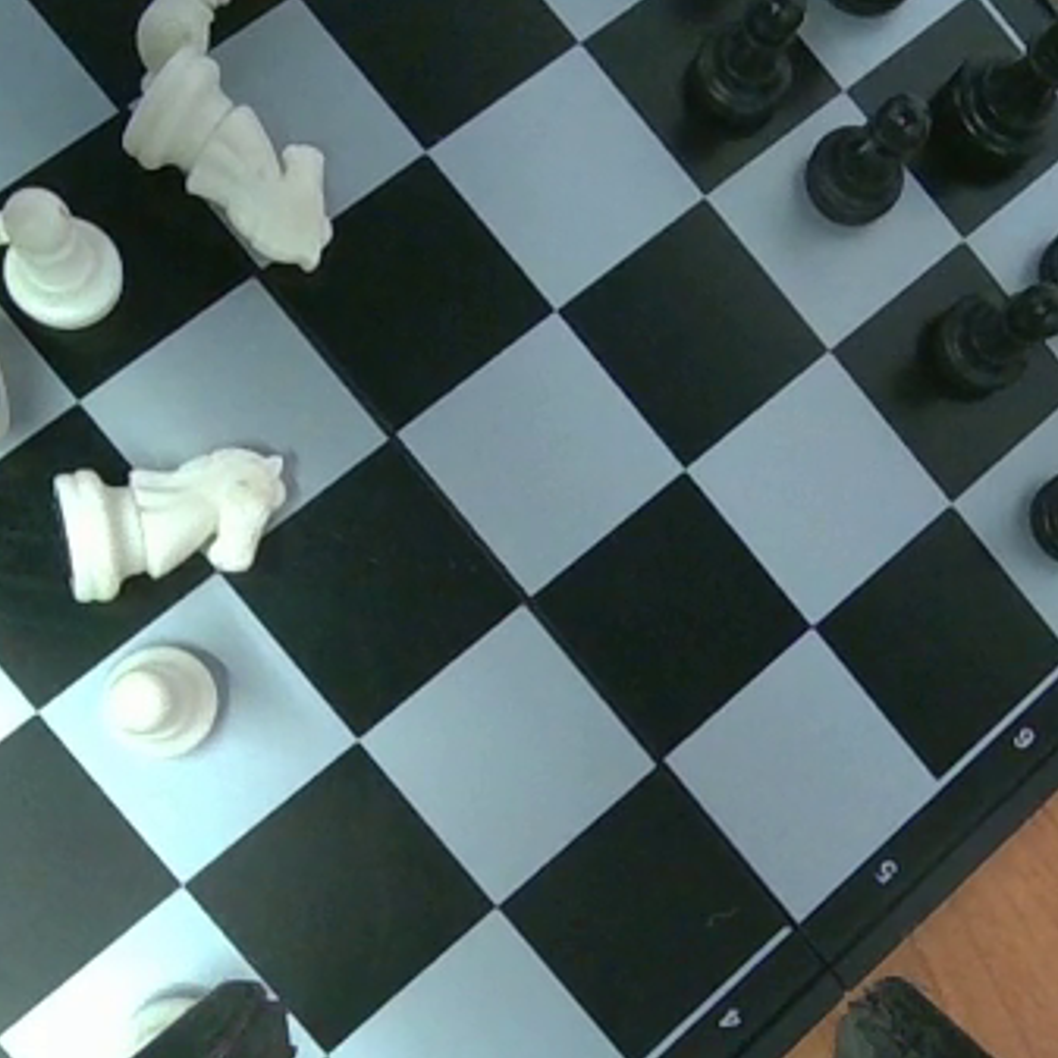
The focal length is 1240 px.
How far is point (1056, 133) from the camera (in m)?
0.208
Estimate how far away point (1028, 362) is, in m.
0.198
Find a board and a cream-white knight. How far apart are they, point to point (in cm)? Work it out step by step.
Board: at (651, 651), depth ≈ 18.8 cm
Cream-white knight: at (211, 510), depth ≈ 17.0 cm
Gap in the image plane ≈ 6.5 cm
Depth gap = 18.8 - 17.0 = 1.8 cm
Straight-line distance = sqrt(gap in the image plane^2 + depth gap^2) = sqrt(6.5^2 + 1.8^2) = 6.7 cm
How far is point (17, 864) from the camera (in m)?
0.169
